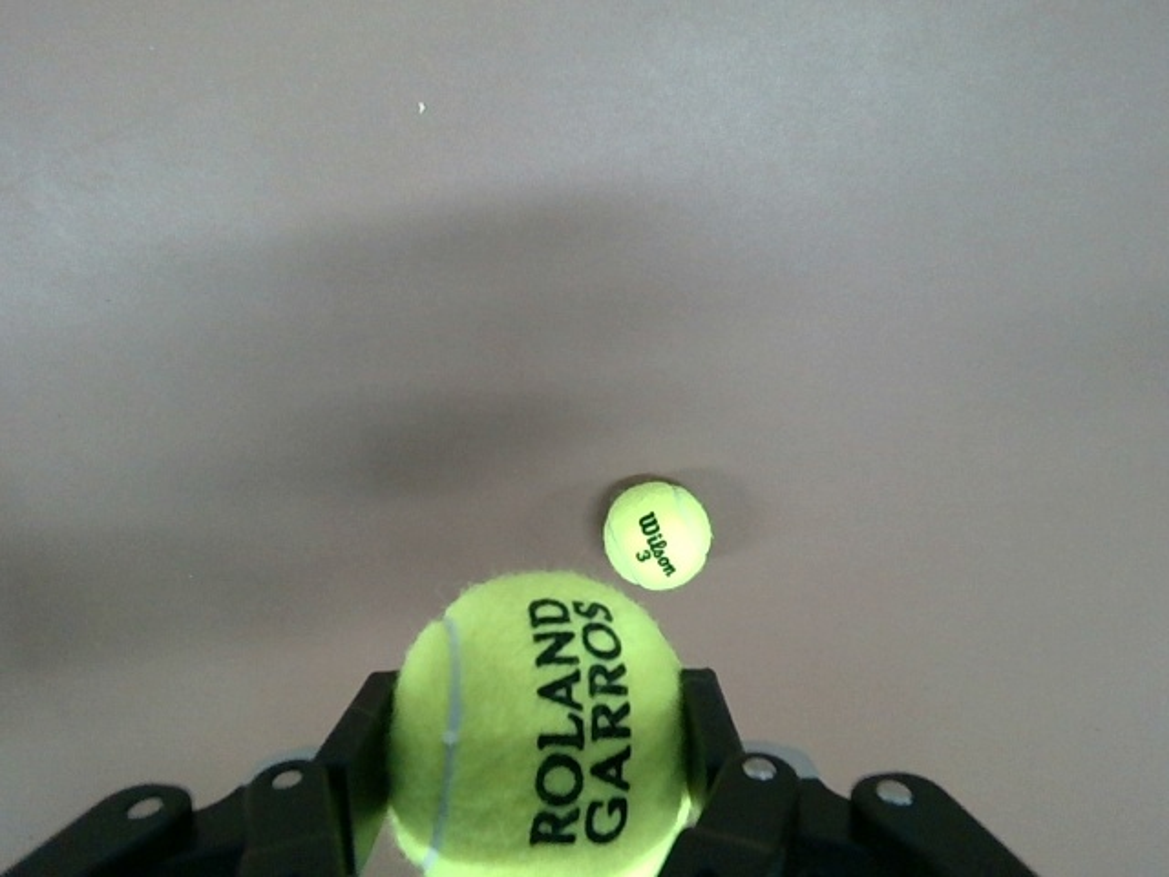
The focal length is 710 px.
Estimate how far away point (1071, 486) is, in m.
0.46
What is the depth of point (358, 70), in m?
0.40
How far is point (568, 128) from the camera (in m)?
0.40
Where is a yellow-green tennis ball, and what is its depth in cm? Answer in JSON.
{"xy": [537, 740], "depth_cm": 11.6}
